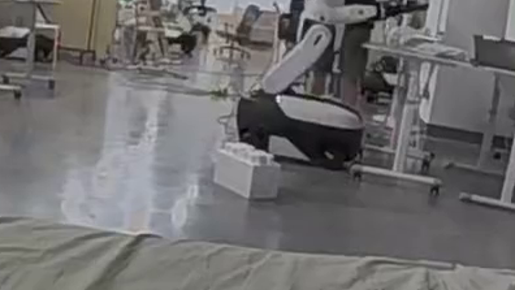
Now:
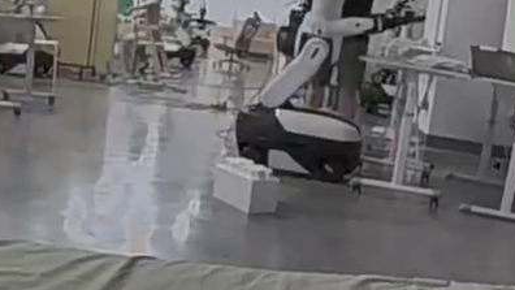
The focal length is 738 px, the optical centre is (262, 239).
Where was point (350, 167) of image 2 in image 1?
[351, 154]
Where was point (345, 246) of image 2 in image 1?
[346, 232]
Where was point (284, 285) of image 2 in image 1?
[291, 265]
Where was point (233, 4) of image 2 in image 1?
out of view
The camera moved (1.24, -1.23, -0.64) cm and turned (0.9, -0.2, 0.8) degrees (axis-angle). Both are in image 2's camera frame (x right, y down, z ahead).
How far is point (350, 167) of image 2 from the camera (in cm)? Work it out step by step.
Same point in image 1: (351, 154)
Lens distortion: small
Without the rotation = (351, 154) rotated by (-0.9, 0.2, -0.8) degrees = (352, 164)
Disparity in y = 164 − 167 = -3 px, too small to triangulate
Depth ≈ 408.2 cm
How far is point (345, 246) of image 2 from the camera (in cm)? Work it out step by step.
Same point in image 1: (346, 232)
Lens distortion: small
Without the rotation = (346, 232) rotated by (-0.9, 0.2, -0.8) degrees = (349, 242)
Disparity in x = 349 − 345 = 4 px, too small to triangulate
Depth ≈ 296.7 cm
